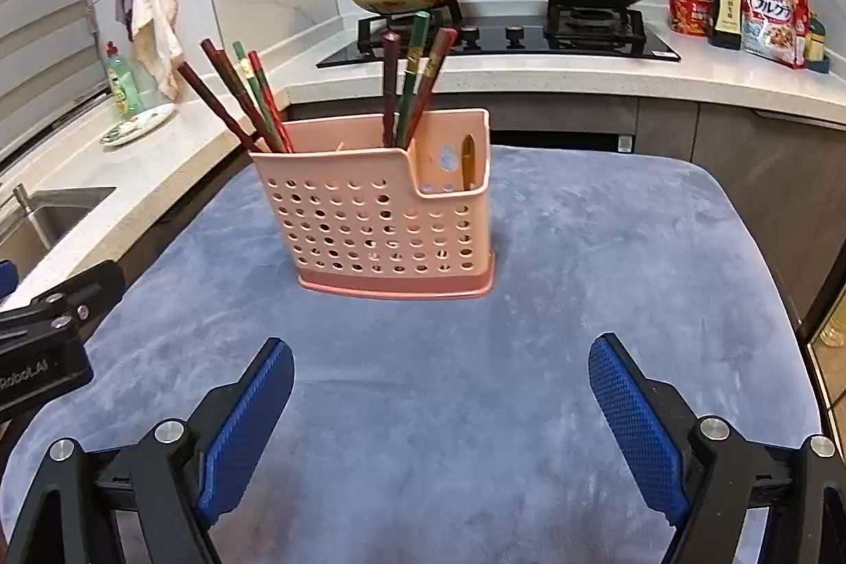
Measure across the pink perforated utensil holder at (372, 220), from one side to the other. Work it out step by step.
Real size ≈ 16.0 cm
Opposite edges: (368, 114), (375, 297)
Size in the image = √((375 - 368)² + (297 - 114)²) = 183 px
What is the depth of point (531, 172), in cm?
51.9
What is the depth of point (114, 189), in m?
0.520
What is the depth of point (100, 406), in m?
0.280
